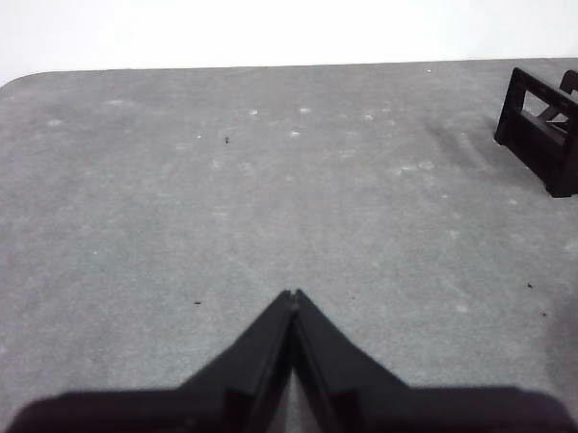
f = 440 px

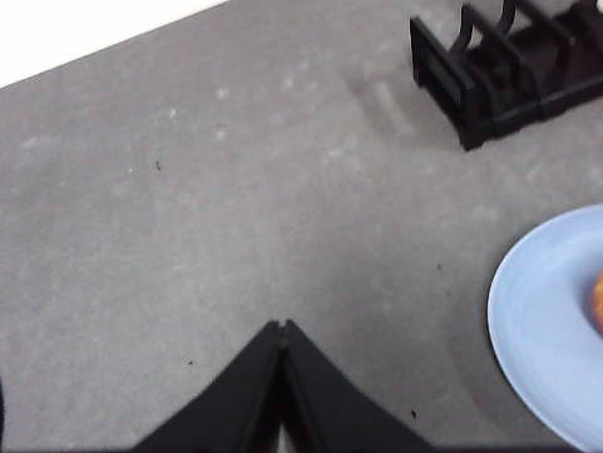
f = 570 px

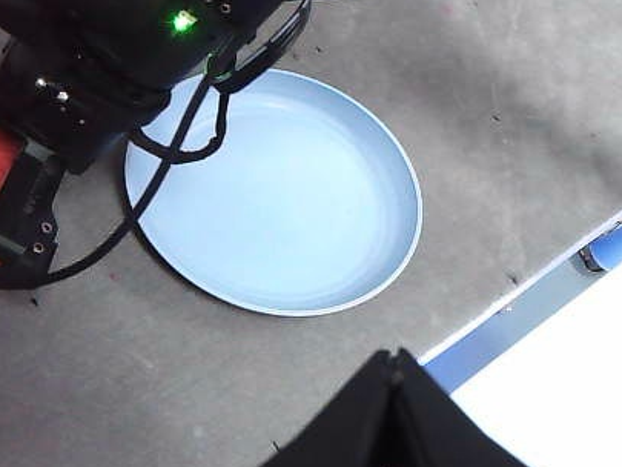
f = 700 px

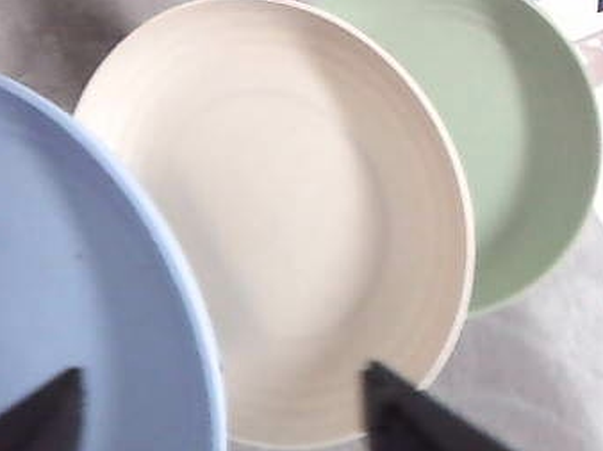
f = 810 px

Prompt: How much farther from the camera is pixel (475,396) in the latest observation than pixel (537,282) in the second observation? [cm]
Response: 17.6

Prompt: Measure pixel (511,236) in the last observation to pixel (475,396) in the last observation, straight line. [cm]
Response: 18.6

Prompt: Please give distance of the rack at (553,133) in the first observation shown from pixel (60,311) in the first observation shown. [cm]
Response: 41.5

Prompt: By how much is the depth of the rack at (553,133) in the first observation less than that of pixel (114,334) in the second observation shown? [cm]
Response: 11.7

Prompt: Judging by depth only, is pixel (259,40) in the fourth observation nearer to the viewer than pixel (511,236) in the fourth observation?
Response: yes

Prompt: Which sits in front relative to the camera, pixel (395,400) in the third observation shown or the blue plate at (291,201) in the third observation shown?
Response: pixel (395,400) in the third observation shown

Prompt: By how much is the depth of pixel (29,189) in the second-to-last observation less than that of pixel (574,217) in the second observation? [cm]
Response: 8.0

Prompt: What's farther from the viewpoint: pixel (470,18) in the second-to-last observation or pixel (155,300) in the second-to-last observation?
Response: pixel (470,18) in the second-to-last observation

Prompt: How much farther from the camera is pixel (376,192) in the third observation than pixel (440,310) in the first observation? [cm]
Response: 23.2

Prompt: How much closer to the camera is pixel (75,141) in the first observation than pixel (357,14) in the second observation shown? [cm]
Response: 21.2

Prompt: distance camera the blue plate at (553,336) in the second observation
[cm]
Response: 40.9

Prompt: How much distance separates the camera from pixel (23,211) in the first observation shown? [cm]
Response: 37.5

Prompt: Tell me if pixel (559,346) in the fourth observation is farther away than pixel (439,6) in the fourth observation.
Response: yes

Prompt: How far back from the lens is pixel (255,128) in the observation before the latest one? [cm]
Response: 51.0

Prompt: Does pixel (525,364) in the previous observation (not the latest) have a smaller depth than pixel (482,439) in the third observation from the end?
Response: no

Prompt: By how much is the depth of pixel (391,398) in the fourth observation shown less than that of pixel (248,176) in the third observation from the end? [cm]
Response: 46.1

